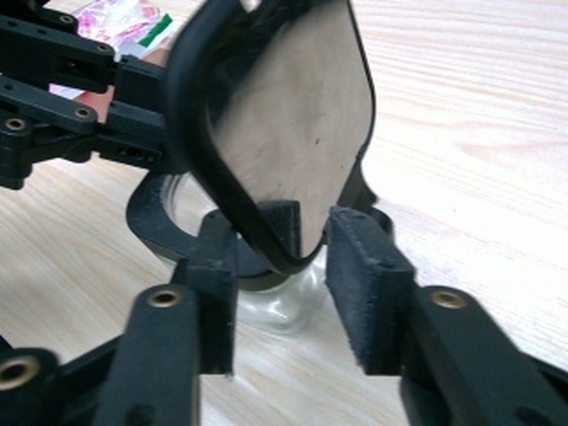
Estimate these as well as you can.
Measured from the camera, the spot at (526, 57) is 0.275 meters away.
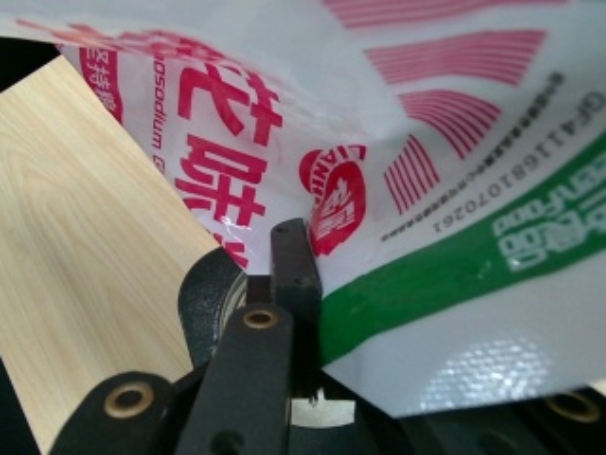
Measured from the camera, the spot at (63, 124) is 0.342 meters away.
